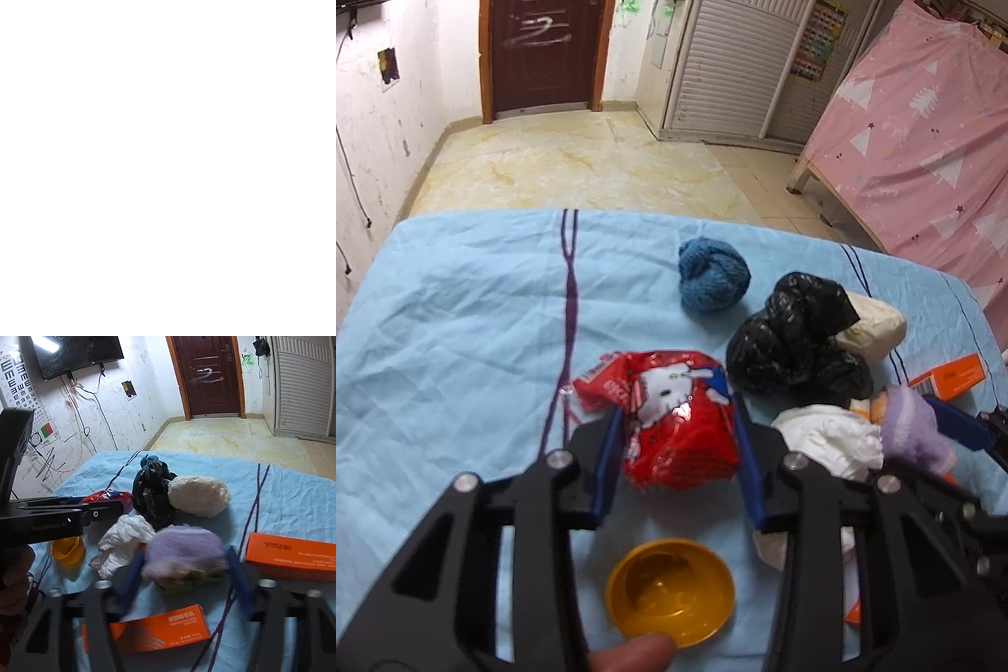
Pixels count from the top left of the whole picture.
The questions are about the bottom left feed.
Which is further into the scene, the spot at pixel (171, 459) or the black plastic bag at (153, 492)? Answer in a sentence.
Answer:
Of the spot at pixel (171, 459) and the black plastic bag at (153, 492), the more remote from the camera is the spot at pixel (171, 459).
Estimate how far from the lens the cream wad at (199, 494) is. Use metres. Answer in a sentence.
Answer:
The camera's distance to the cream wad at (199, 494) comes out to 0.137 meters.
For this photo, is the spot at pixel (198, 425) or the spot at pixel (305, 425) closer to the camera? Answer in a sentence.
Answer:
For the spot at pixel (198, 425) versus the spot at pixel (305, 425), closer to the camera is the spot at pixel (305, 425).
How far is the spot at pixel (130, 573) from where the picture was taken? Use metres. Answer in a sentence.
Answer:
The spot at pixel (130, 573) is at a depth of 0.086 meters.
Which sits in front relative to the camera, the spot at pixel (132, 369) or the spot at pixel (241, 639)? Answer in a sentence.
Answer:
Depth-wise, of the spot at pixel (132, 369) and the spot at pixel (241, 639), the nearer is the spot at pixel (241, 639).
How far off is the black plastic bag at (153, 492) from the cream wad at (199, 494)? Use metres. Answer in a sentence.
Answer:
The cream wad at (199, 494) and the black plastic bag at (153, 492) are 0.043 meters apart.
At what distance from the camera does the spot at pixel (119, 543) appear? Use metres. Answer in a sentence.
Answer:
In this image, the depth of the spot at pixel (119, 543) is roughly 0.132 meters.
